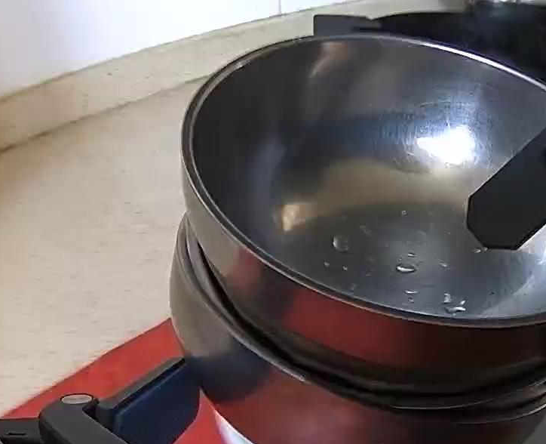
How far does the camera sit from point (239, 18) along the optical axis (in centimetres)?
59.7

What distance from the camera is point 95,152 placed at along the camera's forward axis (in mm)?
515

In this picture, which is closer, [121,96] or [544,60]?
[544,60]

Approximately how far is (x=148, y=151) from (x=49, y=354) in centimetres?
24.1

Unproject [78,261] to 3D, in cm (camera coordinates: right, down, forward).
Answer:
(-13.4, 2.6, 37.1)

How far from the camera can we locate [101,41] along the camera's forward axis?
52.6cm

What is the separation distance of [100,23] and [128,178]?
175 millimetres

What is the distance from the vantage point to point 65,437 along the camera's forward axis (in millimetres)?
84

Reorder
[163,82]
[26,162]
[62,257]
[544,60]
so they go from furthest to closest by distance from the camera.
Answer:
[163,82], [26,162], [544,60], [62,257]

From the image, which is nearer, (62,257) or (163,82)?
(62,257)

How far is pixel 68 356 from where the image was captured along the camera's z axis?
29.6 centimetres

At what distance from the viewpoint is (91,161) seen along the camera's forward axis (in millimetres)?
497

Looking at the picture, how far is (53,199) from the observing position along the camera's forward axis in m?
0.450

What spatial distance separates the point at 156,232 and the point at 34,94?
0.234 m

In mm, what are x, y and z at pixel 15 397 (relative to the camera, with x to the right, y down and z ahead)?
(-144, 91, 274)

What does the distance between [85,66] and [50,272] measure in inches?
9.82

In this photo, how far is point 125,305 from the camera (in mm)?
325

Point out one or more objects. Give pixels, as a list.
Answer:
- top bowl (391, 175)
